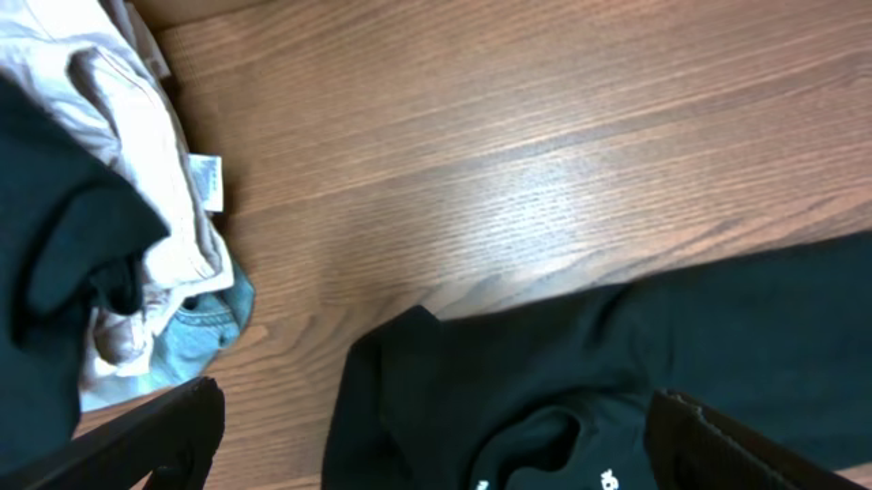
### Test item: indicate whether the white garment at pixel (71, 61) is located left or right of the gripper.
left

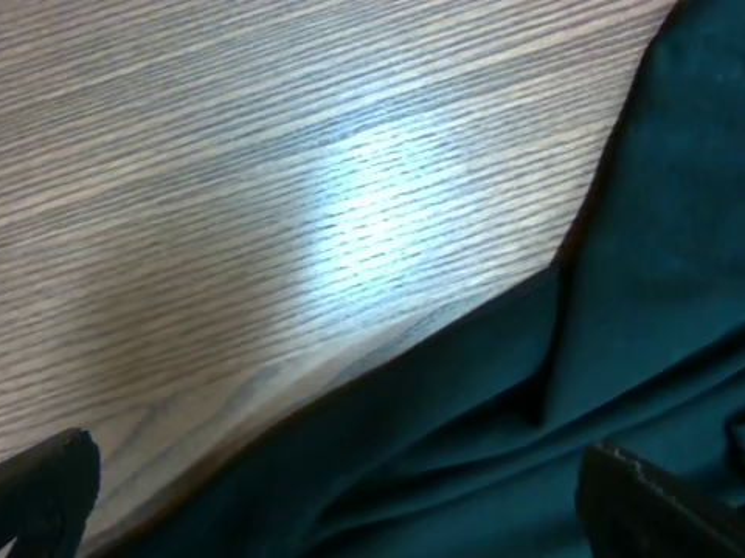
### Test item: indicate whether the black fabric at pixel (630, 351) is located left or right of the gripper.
right

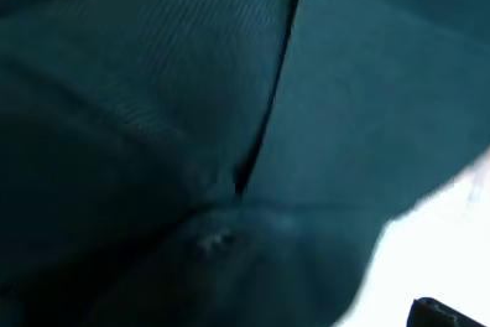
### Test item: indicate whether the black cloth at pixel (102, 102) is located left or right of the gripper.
left

